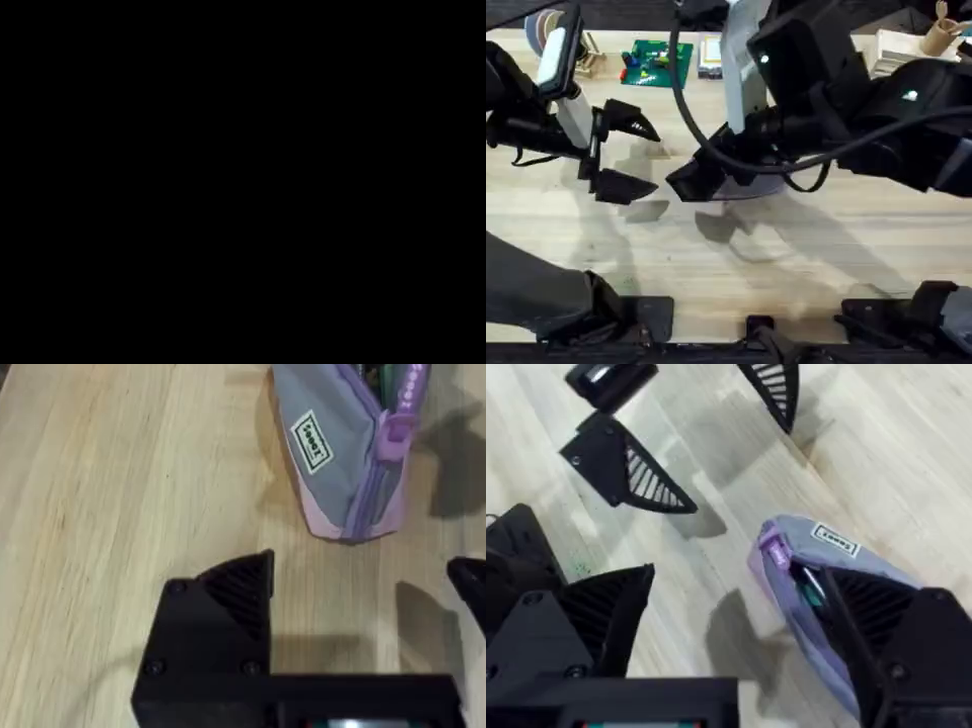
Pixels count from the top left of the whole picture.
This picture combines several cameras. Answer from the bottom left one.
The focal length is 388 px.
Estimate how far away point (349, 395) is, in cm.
22.8
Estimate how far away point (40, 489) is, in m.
0.297
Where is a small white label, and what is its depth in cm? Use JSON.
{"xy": [309, 439], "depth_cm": 25.9}
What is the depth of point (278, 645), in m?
0.267
